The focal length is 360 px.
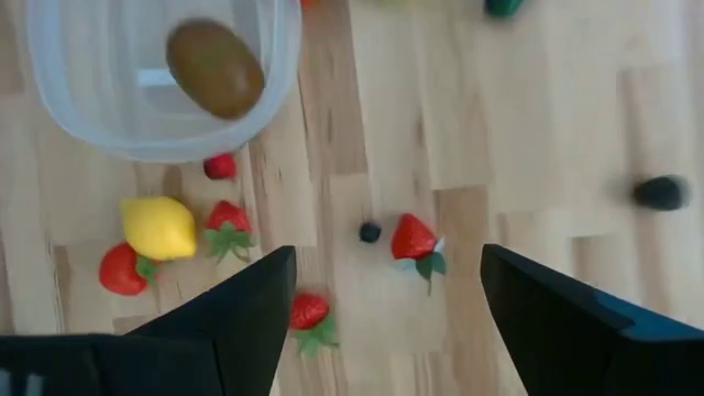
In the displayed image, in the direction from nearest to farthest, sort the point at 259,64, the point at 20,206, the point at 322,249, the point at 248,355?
the point at 248,355 < the point at 259,64 < the point at 322,249 < the point at 20,206

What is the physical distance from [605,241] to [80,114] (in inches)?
16.18

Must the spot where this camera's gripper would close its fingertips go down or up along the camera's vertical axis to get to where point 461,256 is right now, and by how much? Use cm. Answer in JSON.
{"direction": "down", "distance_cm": 2.3}

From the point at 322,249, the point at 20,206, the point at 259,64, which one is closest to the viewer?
the point at 259,64

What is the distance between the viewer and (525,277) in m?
0.081

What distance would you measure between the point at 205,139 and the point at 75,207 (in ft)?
0.411

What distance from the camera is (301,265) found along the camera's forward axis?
0.271 m

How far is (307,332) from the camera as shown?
242 mm

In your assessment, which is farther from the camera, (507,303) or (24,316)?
(24,316)

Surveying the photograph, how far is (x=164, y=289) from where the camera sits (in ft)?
0.926

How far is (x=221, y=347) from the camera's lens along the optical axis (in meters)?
0.061

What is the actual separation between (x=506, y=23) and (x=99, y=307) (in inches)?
15.09

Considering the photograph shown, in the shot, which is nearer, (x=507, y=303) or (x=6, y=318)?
(x=507, y=303)

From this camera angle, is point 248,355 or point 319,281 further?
point 319,281

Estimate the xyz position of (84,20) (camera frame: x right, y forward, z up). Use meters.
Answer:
(-0.217, 0.280, 0.142)

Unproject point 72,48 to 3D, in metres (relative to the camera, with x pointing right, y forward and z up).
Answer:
(-0.228, 0.282, 0.120)

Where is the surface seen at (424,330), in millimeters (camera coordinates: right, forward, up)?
(50, 265, -97)

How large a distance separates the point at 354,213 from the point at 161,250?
13.7 centimetres

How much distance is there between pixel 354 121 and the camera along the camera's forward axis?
10.35 inches

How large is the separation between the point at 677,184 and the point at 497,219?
0.366 ft

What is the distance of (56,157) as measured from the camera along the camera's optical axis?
28.7cm

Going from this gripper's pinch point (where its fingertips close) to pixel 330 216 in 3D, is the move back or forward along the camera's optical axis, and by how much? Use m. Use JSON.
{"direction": "forward", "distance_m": 0.158}

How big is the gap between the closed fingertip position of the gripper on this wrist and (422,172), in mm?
160

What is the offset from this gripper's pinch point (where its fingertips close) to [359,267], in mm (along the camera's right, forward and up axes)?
(-9, 157, -32)

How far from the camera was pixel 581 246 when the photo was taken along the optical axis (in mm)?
252

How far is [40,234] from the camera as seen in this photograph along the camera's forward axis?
0.957 ft

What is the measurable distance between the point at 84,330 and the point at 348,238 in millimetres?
234
